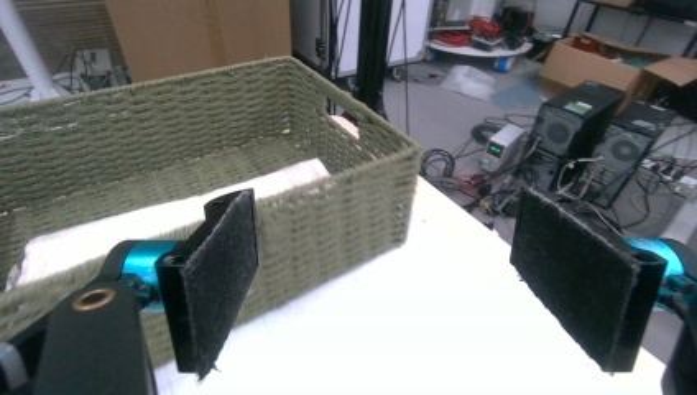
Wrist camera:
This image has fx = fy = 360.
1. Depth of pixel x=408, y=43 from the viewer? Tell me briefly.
2257 mm or so.
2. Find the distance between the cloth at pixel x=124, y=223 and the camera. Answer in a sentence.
I'd say 383 mm.
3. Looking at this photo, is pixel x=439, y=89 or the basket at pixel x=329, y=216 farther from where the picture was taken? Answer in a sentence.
I'd go with pixel x=439, y=89.
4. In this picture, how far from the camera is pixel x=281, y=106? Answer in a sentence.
Pixel x=281, y=106 sits about 506 mm away.
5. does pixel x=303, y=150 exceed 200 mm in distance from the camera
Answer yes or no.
Yes.
